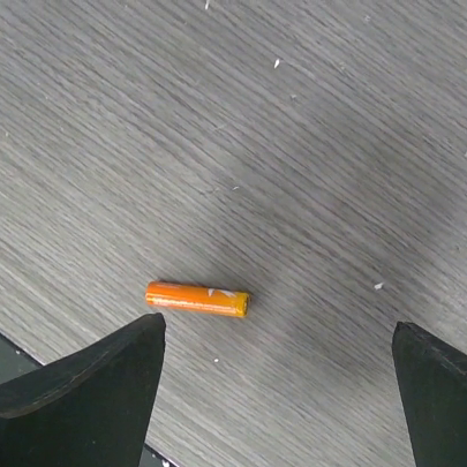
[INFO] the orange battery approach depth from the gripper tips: 29 millimeters
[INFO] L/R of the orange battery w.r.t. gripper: left
